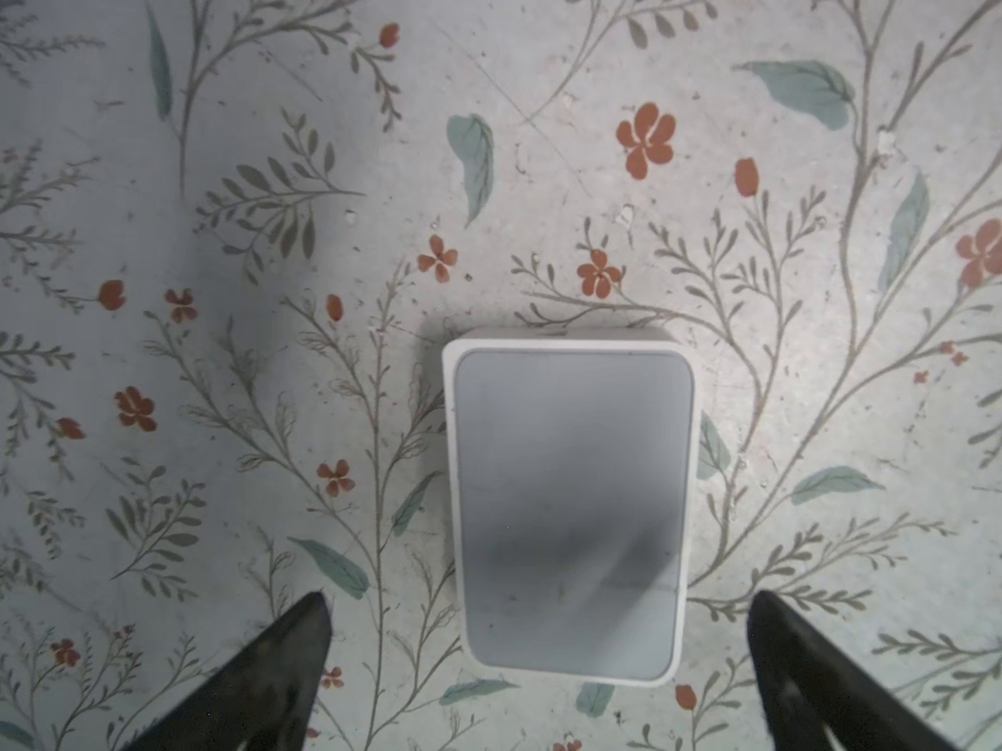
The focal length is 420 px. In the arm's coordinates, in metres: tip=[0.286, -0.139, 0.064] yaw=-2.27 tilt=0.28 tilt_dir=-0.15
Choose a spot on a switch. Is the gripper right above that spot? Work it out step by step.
Switch: at (570, 514)
Going straight down, the gripper lands at: (549, 535)
Gap right in the picture ≈ 0.007 m
Gap up in the picture ≈ 0.007 m
Picture right, in the arm's axes = (cos(yaw), sin(yaw)) = (cos(-2.27), sin(-2.27)) = (-0.644, -0.765)
Picture up, in the arm's axes = (-sin(yaw), cos(yaw)) = (0.765, -0.644)
Move = gap right × picture right + gap up × picture up = 0.007 × (-0.644, -0.765) + 0.007 × (0.765, -0.644) = (0.001, -0.010) m
New position = tip + move = (0.286, -0.139) + (0.001, -0.010) = (0.287, -0.149) m
Length of the move = √(0.001² + (-0.010)²) = 0.010 m
Lined up (within 0.02 m)? 0.010 < 0.02, so yes
